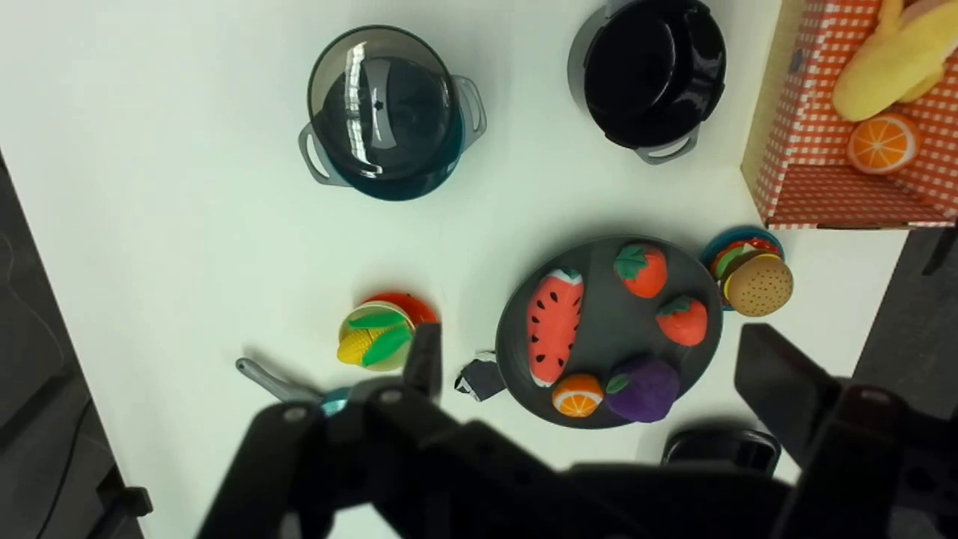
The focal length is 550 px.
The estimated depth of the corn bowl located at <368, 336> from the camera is 55.3 centimetres.
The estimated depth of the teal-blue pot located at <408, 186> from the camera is 44.3 centimetres.
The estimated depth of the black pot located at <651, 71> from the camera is 49.9 centimetres.
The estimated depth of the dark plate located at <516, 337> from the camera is 60.5 centimetres.
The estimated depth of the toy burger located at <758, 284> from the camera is 54.7 centimetres.
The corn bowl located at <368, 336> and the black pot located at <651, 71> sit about 36.9 centimetres from each other.
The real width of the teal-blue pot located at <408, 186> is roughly 12.9 centimetres.
